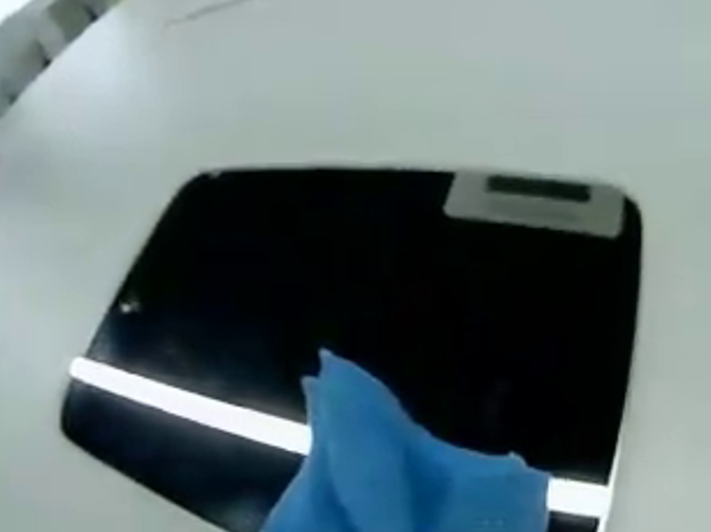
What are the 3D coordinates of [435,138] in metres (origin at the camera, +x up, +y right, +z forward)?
(0.061, 0.037, 0.226)

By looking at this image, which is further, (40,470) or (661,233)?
(40,470)

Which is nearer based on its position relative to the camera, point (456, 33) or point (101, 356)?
point (101, 356)

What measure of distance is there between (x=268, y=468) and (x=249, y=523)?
20 millimetres

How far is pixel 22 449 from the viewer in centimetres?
20.2

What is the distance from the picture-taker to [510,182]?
18.9 cm

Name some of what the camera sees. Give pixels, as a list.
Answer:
- mirror [368,344]

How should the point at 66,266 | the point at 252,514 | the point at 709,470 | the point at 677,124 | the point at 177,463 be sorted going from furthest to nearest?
1. the point at 66,266
2. the point at 677,124
3. the point at 177,463
4. the point at 252,514
5. the point at 709,470

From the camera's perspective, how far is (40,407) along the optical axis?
21.4cm

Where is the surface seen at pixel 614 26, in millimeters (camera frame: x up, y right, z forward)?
(154, 156, 248)

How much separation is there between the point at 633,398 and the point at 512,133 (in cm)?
13.2

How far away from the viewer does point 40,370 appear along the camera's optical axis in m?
0.231

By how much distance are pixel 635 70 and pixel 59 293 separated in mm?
355

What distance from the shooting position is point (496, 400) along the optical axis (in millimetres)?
139

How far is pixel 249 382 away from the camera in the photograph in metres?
0.173

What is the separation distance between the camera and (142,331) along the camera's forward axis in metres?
0.209

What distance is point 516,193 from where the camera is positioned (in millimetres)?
184

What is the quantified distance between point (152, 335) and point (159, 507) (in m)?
0.077
